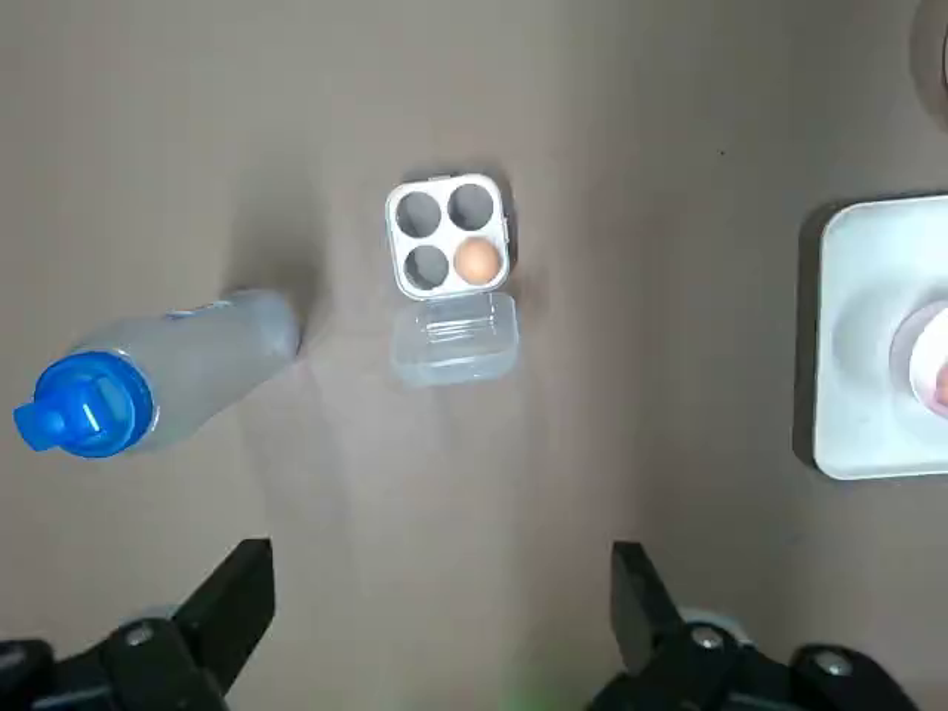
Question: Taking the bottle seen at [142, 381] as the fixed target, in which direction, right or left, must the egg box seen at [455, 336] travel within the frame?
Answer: Left.

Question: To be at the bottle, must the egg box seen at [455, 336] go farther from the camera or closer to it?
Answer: Closer.

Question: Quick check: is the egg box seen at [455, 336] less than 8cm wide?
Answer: No.

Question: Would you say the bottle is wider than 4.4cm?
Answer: Yes.

